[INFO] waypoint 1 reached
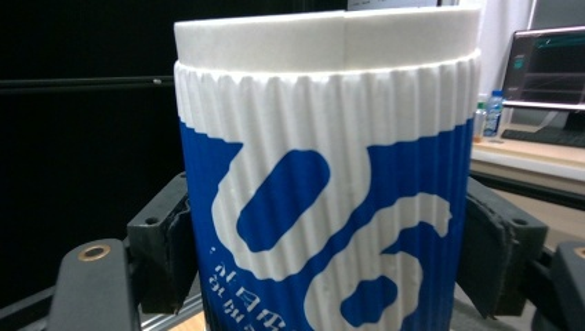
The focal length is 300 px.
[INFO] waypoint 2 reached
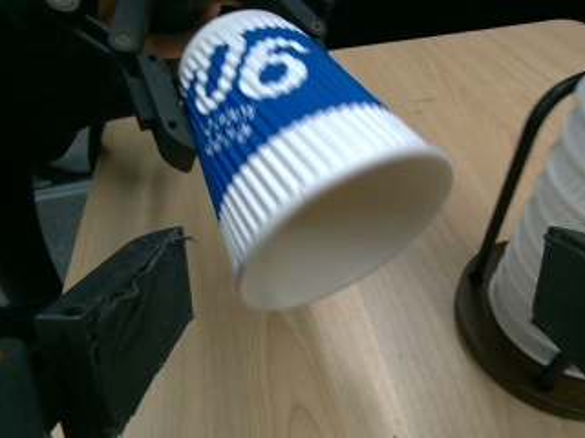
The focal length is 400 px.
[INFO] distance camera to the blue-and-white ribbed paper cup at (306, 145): 0.10 meters
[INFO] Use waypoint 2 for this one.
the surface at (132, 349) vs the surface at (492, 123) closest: The surface at (132, 349)
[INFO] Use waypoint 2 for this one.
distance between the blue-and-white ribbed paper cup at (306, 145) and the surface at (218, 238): 0.19 meters
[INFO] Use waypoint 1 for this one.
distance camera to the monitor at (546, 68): 1.39 meters
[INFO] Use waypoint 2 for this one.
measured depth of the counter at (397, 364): 0.21 meters
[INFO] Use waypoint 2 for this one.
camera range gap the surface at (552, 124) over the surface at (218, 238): 0.06 meters
